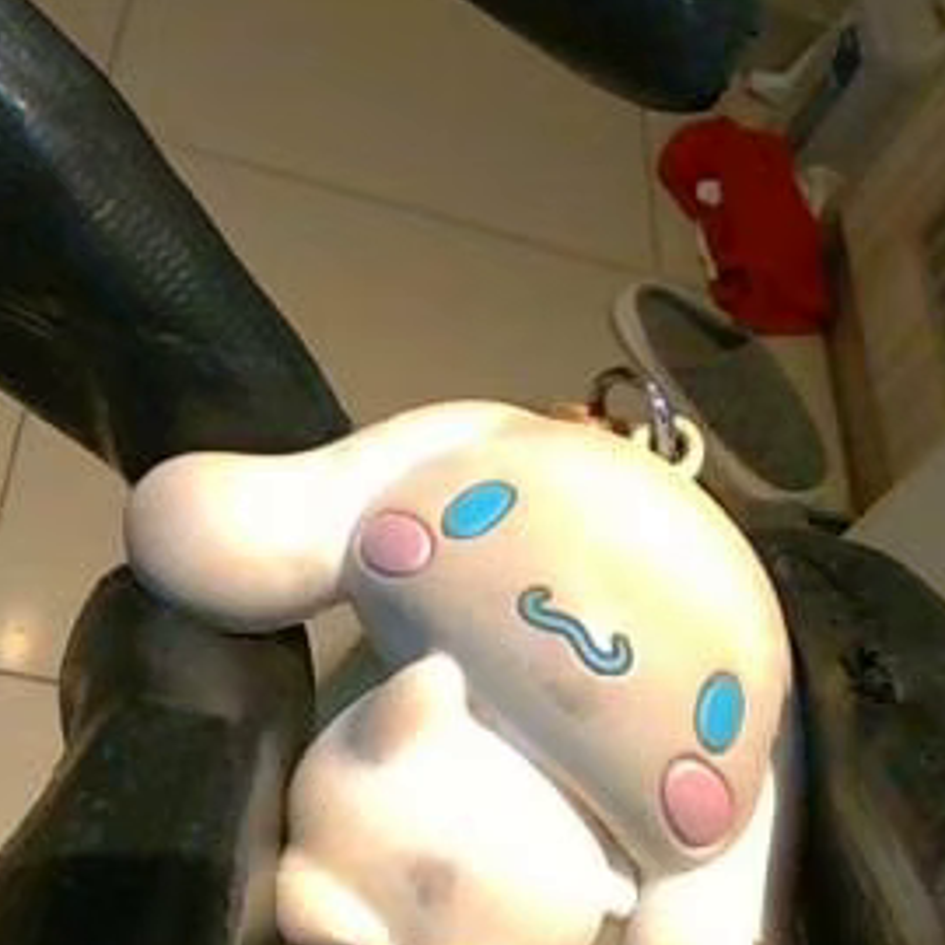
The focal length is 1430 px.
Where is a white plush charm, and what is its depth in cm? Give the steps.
Pixel: (568, 754)
Edges: (289, 819), (794, 718)
Apparent span = sqrt((794 - 289)**2 + (819 - 718)**2) = 515 px
True span ~ 2.9 cm
Distance from the camera = focal length * true span / apparent span = 1430 * 2.9 / 515 = 8.1 cm
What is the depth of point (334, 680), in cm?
9.6
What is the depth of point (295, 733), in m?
0.09
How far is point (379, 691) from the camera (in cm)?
8.3
